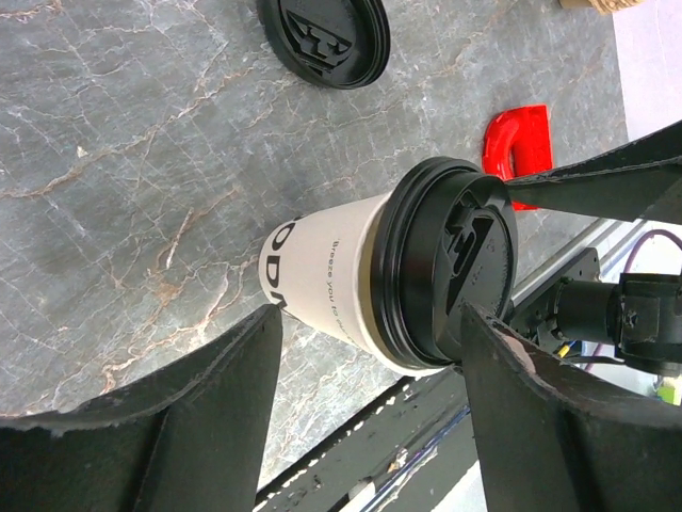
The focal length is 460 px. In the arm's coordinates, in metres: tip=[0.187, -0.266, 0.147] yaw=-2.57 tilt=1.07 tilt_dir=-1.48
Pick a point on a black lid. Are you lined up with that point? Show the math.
Black lid: pixel (328, 34)
Spot straight below the gripper: (207, 293)
Error right in the image ~ 0.071 m
Error up in the image ~ 0.161 m
Image right, in the arm's axes = (cos(yaw), sin(yaw)) = (cos(-2.57), sin(-2.57)) = (-0.841, -0.541)
Image up, in the arm's axes = (-sin(yaw), cos(yaw)) = (0.541, -0.841)
Move = error right * image right + error up * image up = 0.071 * (-0.841, -0.541) + 0.161 * (0.541, -0.841) = (0.027, -0.174) m
Target = tip + move = (0.187, -0.266) + (0.027, -0.174) = (0.214, -0.440) m
Length of the move = sqrt(0.027**2 + (-0.174)**2) = 0.176 m
Lined up (within 0.02 m)? 0.176 >= 0.02, so no
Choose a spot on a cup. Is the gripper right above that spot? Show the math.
Cup: pixel (375, 266)
Spot straight below the gripper: (207, 293)
Error right in the image ~ 0.016 m
Error up in the image ~ 0.016 m
Image right, in the arm's axes = (cos(yaw), sin(yaw)) = (cos(-2.57), sin(-2.57)) = (-0.841, -0.541)
Image up, in the arm's axes = (-sin(yaw), cos(yaw)) = (0.541, -0.841)
Move = error right * image right + error up * image up = 0.016 * (-0.841, -0.541) + 0.016 * (0.541, -0.841) = (-0.005, -0.022) m
Target = tip + move = (0.187, -0.266) + (-0.005, -0.022) = (0.182, -0.288) m
Length of the move = sqrt((-0.005)**2 + (-0.022)**2) = 0.023 m
Lined up (within 0.02 m)? 0.023 >= 0.02, so no
